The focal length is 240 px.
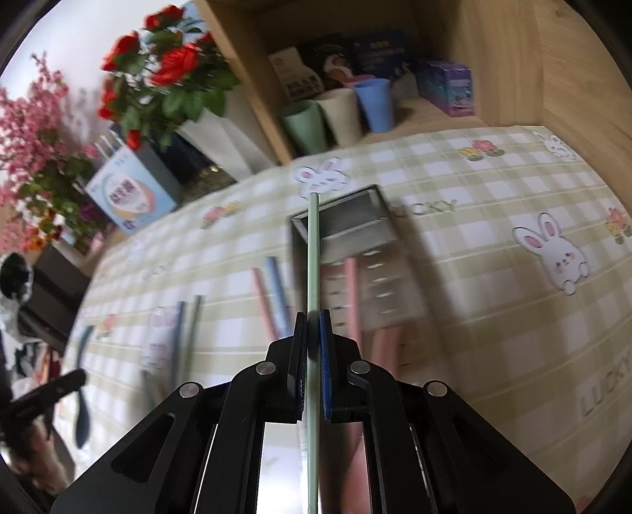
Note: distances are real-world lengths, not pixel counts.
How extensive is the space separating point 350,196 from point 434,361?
16.7cm

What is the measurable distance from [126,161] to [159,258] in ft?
1.030

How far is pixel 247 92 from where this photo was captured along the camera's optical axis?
11.53 inches

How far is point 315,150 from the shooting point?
0.423 metres

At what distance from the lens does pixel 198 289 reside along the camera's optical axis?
0.970ft

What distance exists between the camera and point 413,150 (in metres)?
0.316

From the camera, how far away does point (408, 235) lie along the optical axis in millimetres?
229

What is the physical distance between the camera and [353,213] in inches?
9.59

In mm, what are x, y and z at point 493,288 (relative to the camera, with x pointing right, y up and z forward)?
(152, -22, 163)

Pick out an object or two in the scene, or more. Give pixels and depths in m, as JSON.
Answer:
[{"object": "pink spoon", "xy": [385, 348], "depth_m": 0.158}, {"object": "green chopstick", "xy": [313, 253], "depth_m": 0.149}, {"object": "pink chopstick", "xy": [352, 285], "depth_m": 0.211}, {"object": "steel tray", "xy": [356, 225], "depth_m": 0.255}]

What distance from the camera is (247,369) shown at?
76 mm

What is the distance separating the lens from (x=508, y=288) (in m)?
0.156

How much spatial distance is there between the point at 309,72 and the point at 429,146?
1.081 feet

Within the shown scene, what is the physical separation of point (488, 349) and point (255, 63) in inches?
19.74

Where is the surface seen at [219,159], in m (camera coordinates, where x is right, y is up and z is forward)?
(-0.178, 0.198, 0.419)

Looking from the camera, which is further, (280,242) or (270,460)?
(280,242)

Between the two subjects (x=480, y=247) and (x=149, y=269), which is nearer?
(x=480, y=247)

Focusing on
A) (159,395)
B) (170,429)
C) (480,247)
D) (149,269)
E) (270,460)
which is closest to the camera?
(170,429)
